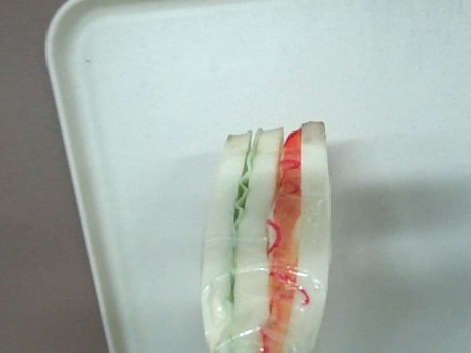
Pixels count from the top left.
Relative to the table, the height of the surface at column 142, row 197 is 0.0 centimeters.
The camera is 24.5 centimeters above the table.
